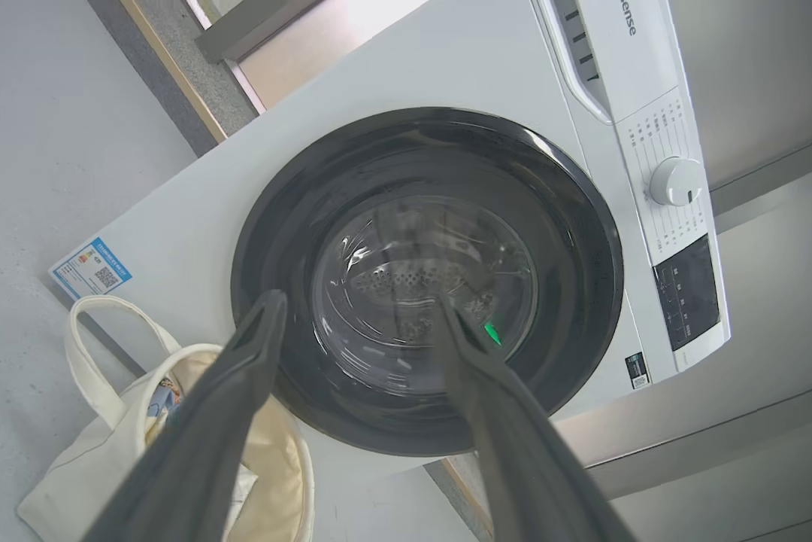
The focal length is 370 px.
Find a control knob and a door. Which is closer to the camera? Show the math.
Control knob: pixel (674, 181), depth: about 39.5 cm
Door: pixel (568, 301), depth: about 45.1 cm
Depths: 39.5 < 45.1
Closer: control knob
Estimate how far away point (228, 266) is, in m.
0.458
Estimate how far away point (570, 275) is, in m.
0.435
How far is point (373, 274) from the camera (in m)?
0.494
